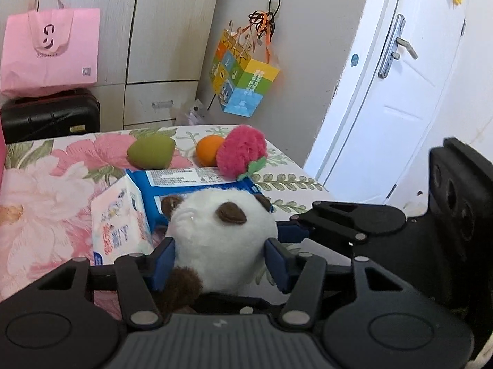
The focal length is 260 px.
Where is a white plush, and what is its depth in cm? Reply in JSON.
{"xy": [226, 254], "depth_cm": 13.7}
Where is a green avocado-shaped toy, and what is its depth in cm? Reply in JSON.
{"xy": [150, 152], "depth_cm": 26.3}
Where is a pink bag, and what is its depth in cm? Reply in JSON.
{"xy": [50, 49], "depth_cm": 55.8}
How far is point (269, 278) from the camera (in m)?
0.202
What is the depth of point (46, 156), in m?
0.253
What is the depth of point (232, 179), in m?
0.267
